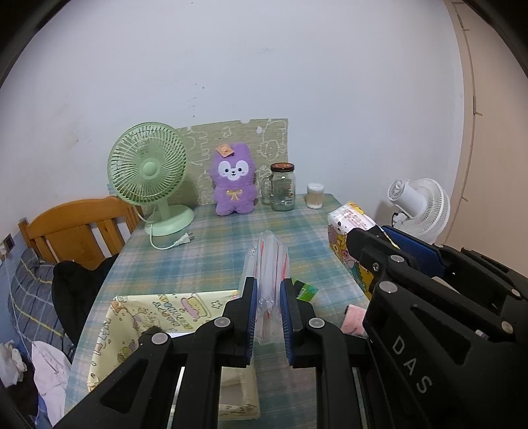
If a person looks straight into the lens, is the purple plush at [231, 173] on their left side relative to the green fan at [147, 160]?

yes

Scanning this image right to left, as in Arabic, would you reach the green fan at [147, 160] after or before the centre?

after

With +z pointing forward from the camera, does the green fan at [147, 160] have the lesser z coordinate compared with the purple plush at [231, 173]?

yes

